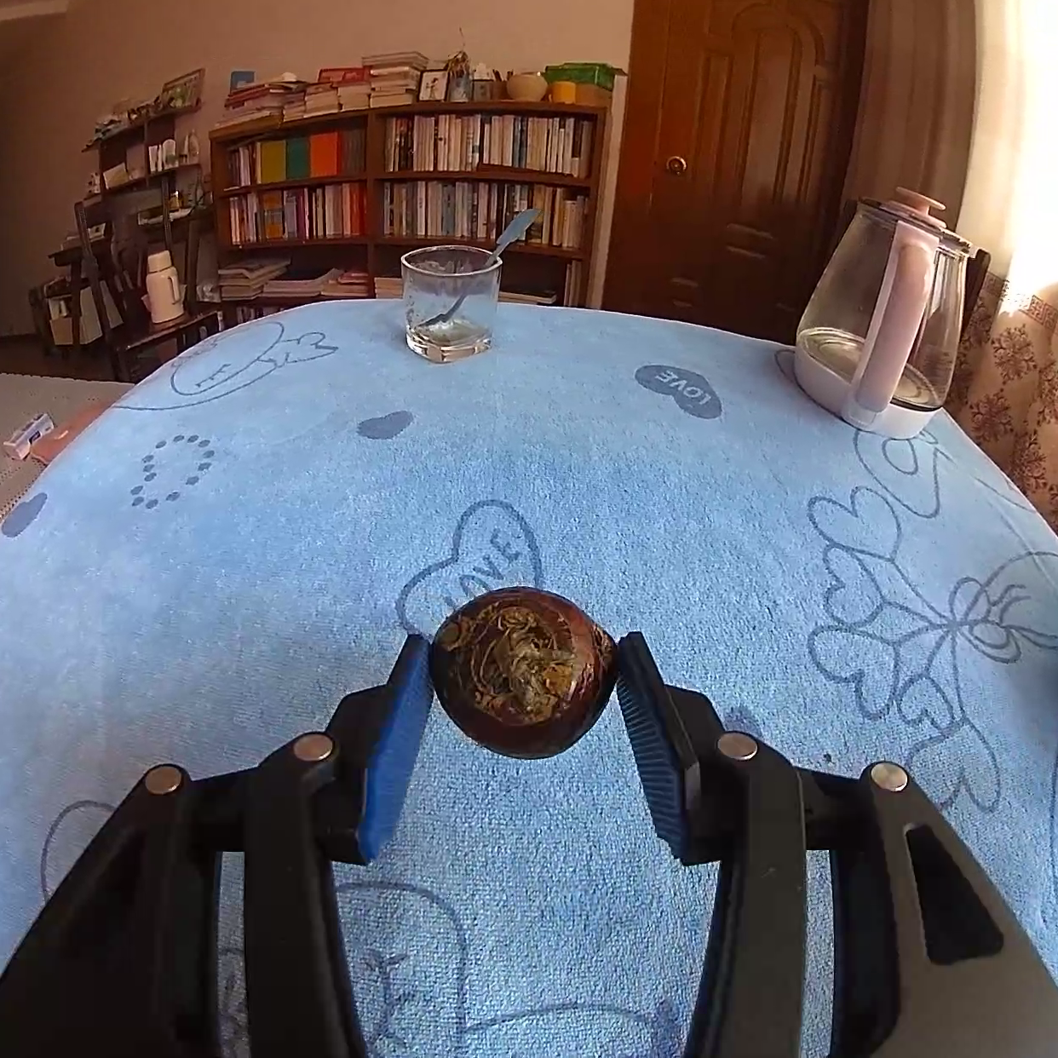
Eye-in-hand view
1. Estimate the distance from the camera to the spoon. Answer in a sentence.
The camera is 31.0 centimeters from the spoon.
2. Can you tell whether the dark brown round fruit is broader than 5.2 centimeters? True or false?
False.
